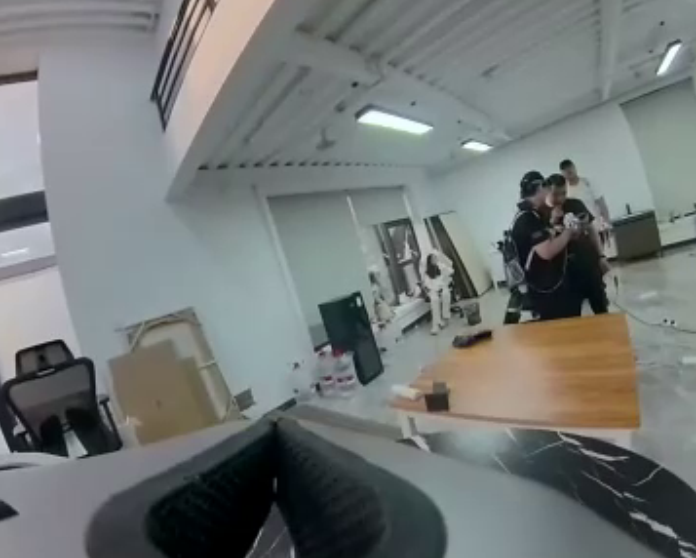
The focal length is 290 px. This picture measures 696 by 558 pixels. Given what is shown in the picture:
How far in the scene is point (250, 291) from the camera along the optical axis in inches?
122.84

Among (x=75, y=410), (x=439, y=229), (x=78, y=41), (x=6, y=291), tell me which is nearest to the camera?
(x=75, y=410)

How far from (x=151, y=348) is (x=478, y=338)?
8.356ft

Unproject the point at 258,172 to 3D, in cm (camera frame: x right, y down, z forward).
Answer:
(-108.3, -134.5, 343.7)

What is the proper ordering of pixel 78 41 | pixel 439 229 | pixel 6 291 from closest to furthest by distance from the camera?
pixel 6 291
pixel 78 41
pixel 439 229

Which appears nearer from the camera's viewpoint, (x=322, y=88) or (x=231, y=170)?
(x=322, y=88)

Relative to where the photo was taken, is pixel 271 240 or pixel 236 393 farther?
pixel 271 240

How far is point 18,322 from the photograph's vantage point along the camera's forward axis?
1612 millimetres

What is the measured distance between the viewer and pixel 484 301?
5022 mm

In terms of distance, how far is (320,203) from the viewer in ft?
13.58

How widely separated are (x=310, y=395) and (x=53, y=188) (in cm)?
350.3

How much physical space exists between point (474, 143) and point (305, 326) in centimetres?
391.9

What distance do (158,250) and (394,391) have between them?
2.45m

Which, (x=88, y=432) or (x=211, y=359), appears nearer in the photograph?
(x=88, y=432)

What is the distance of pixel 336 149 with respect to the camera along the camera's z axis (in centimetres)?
375.6

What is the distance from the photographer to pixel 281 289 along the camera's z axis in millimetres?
3416

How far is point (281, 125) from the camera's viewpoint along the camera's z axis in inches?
104.01

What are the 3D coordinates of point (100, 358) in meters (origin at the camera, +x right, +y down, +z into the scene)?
(-2.125, 0.735, 1.960)

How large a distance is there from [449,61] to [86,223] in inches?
148.61

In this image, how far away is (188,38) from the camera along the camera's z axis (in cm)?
182.6

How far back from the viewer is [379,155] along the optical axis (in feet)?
15.05

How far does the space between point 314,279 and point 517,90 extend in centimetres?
376.2

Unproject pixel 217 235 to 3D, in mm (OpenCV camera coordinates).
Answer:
(-1396, -480, 2944)
